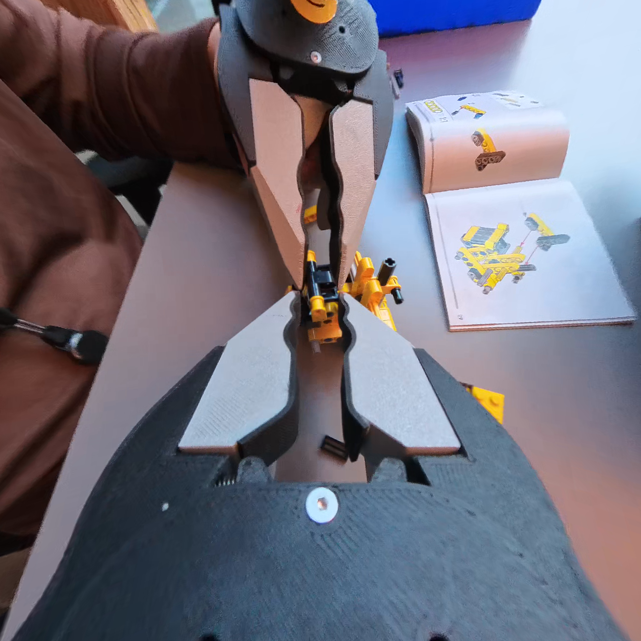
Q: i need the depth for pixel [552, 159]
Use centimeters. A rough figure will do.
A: 20 cm
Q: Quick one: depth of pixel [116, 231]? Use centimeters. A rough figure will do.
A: 30 cm
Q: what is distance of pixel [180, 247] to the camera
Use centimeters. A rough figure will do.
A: 24 cm
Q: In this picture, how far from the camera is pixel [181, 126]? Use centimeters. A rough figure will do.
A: 25 cm
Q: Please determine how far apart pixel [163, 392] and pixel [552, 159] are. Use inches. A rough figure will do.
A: 13 in
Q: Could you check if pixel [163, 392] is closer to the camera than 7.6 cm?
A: no
